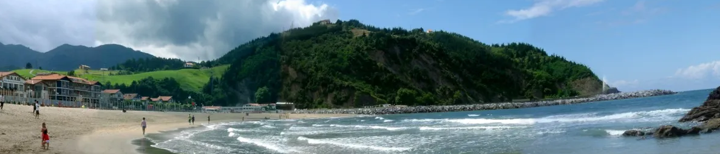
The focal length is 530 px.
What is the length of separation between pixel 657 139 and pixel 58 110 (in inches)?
1813

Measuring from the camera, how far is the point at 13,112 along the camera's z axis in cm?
3458

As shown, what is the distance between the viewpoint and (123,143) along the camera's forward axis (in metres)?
22.1

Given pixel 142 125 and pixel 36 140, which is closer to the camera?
pixel 36 140

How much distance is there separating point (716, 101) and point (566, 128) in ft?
44.2

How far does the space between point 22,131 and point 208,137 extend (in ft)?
30.4

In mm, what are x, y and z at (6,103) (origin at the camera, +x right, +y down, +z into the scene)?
(-33256, 2461, 48427)

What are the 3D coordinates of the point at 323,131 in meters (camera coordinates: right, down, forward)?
(-2.41, 3.55, 34.69)

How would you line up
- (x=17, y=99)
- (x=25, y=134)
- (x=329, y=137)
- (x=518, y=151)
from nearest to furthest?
(x=518, y=151), (x=25, y=134), (x=329, y=137), (x=17, y=99)

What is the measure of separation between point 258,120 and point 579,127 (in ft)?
152

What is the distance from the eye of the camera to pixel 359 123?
49023 mm

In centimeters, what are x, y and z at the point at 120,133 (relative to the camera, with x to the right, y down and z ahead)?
(-1410, 329, 3054)

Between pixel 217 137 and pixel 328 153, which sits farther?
pixel 217 137

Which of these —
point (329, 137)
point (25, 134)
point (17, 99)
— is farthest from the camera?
point (17, 99)

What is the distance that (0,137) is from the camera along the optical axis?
18310 millimetres

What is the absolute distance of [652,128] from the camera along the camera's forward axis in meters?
23.7

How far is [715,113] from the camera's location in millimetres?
27438

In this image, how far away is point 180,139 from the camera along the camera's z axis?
27878 millimetres

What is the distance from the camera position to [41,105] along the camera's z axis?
53.7 m

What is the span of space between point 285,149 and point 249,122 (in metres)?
41.7

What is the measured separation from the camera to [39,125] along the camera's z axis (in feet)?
93.0

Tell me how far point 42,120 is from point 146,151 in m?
19.3
